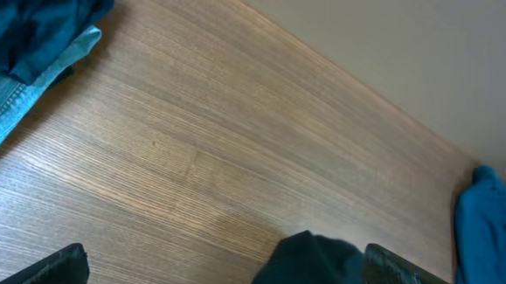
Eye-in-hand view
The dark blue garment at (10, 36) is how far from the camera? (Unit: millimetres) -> 237 millimetres
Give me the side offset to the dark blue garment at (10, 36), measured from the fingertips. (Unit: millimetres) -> Left 182 millimetres
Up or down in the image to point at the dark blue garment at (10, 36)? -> Up
